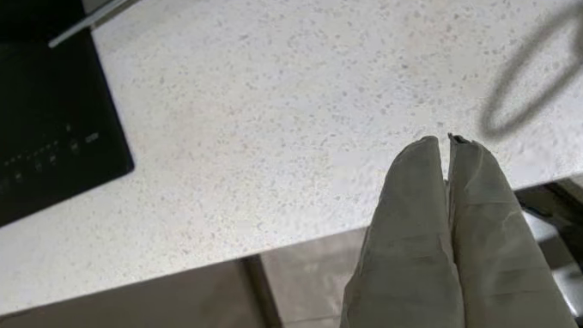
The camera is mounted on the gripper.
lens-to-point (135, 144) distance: 20.3 inches.
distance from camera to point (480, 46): 11.7 inches.
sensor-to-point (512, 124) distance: 11.6 inches.
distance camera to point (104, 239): 22.9 inches.
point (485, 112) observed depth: 11.9 inches.
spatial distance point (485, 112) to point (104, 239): 16.4 inches.
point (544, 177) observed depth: 11.3 inches.
